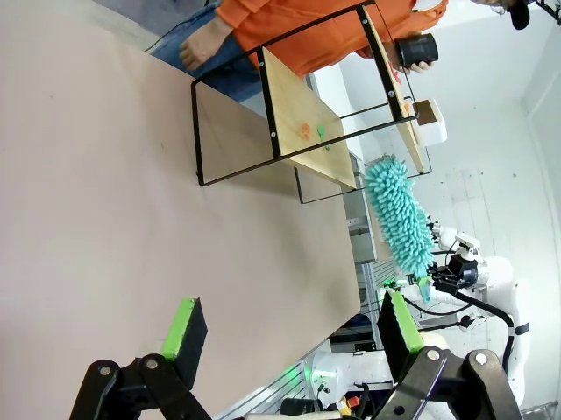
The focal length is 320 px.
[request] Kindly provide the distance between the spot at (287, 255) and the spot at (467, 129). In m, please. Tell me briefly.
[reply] Around 2.83 m.
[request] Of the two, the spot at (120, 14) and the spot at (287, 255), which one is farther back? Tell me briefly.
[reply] Probably the spot at (120, 14).
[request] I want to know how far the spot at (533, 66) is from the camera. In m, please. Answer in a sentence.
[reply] I'd estimate 1.86 m.
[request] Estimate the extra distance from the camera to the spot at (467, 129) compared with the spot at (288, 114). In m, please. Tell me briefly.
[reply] Roughly 2.19 m.
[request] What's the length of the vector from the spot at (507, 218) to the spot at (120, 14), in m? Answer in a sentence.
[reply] I'd say 3.42 m.
